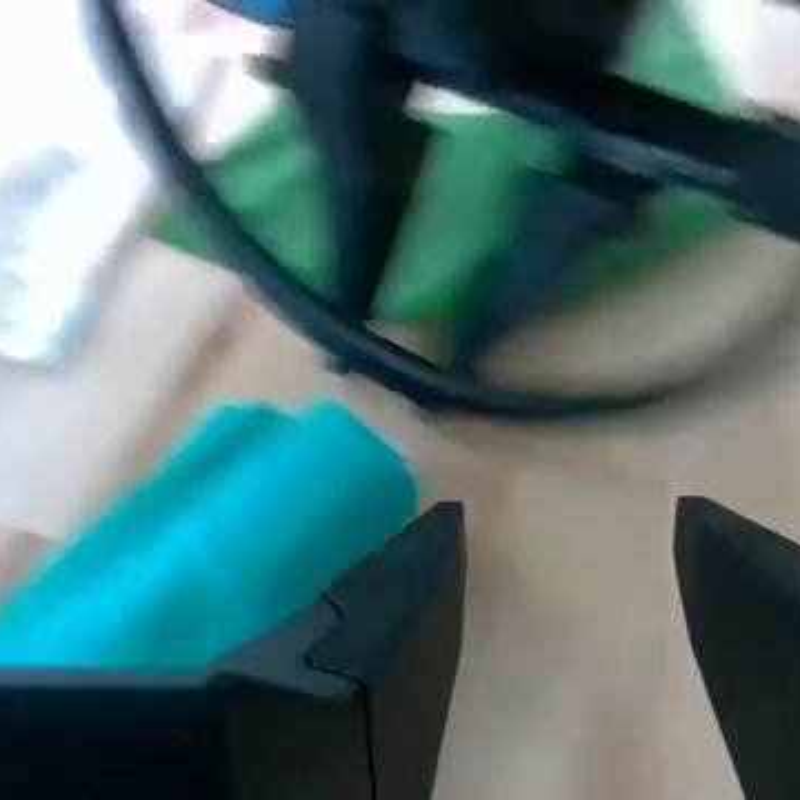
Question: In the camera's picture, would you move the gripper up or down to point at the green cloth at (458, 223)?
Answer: up

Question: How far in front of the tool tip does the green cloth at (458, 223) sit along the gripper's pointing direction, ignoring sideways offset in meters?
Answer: about 0.133 m

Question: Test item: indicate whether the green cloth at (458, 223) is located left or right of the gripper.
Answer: left

